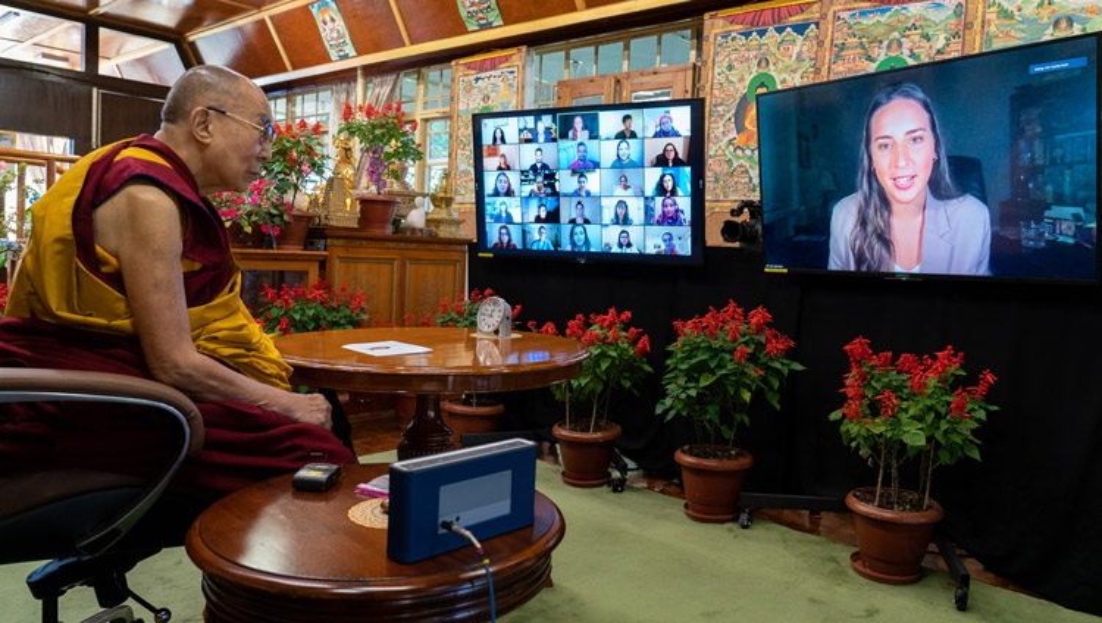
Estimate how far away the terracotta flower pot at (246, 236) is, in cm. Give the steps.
Edge pixels: (228, 233), (267, 237)
Physical size ≈ 19.8 cm
Apparent size = √((267 − 228)² + (237 − 233)²) = 39 px
Focal length ≈ 800 px
Depth = focal length × physical size / apparent size = 800 × 19.8 / 39 = 406.2 cm
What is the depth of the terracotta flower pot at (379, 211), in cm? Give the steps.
Edge pixels: (357, 202), (398, 202)
Physical size ≈ 23.0 cm
Apparent size = 398 − 357 = 41 px
Depth = focal length × physical size / apparent size = 800 × 23.0 / 41 = 448.8 cm
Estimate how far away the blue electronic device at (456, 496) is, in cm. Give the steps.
Edge pixels: (388, 516), (536, 486)
Physical size ≈ 20.5 cm
Apparent size = √((536 − 388)² + (516 − 486)²) = 151 px
Depth = focal length × physical size / apparent size = 800 × 20.5 / 151 = 108.6 cm
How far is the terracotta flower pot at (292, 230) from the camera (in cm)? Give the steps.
Edge pixels: (300, 211), (288, 249)
Physical size ≈ 21.0 cm
Apparent size = √((300 − 288)² + (249 − 211)²) = 40 px
Depth = focal length × physical size / apparent size = 800 × 21.0 / 40 = 420.0 cm
